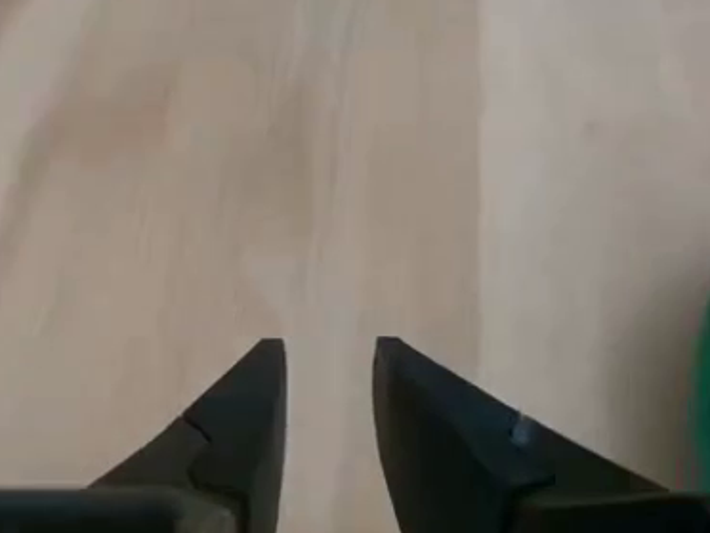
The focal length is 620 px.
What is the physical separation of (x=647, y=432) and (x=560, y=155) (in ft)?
0.384

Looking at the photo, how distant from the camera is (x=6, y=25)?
277 mm

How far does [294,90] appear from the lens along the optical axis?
279 millimetres

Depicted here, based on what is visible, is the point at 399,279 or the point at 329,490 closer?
the point at 329,490

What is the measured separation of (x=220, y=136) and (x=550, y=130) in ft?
0.476

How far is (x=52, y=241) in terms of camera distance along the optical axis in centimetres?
23.1

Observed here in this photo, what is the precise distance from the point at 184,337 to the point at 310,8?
178 mm

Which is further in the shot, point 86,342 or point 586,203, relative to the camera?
point 586,203

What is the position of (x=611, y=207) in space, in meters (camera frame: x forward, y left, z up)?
(0.271, -0.104, 0.024)

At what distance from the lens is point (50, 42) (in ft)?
0.904

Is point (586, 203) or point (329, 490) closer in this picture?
point (329, 490)

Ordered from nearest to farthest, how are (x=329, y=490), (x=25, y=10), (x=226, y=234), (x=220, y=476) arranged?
(x=220, y=476), (x=329, y=490), (x=226, y=234), (x=25, y=10)

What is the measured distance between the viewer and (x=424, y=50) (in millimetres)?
299

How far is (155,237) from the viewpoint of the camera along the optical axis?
0.778 feet

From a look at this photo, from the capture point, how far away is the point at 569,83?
30.0 cm

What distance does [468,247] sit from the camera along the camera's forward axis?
254 mm

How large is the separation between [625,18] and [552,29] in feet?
0.128

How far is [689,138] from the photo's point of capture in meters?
0.293

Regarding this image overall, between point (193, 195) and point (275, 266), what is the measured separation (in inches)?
1.83

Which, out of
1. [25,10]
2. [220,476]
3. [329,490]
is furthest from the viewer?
[25,10]

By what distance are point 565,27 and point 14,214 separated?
270mm

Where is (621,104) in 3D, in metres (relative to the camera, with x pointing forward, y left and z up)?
(0.297, -0.118, 0.074)

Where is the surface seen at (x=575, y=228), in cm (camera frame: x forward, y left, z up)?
(26.4, -8.7, 1.6)
